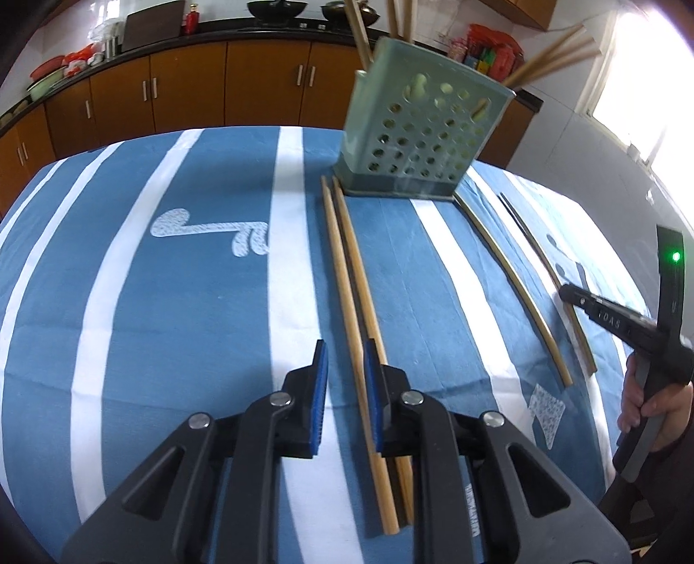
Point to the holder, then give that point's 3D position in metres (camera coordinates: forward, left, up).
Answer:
[417,126], at (0.178, -0.055, 0.123)

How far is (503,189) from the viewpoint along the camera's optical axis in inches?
13.22

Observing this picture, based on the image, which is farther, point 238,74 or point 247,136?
point 238,74

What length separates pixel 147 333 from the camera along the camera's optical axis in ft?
0.38

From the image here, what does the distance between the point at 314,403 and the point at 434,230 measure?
18.8 cm

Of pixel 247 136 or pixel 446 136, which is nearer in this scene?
pixel 446 136

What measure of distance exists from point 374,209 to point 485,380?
0.16 metres

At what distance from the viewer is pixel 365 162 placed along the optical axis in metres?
0.20

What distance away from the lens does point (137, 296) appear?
127mm

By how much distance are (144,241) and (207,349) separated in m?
0.10

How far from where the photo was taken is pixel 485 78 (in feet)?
0.46

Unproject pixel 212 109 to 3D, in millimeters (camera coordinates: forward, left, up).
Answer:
(931, 621, 808)

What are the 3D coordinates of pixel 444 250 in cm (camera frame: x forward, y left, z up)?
(20.8, -8.1, 2.7)

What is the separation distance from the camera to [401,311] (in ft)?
0.53

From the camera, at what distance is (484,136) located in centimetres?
19.4

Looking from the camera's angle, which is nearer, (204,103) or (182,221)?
(182,221)

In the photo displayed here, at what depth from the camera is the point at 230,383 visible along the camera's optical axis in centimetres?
11.5

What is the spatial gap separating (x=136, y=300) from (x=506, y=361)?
0.24m
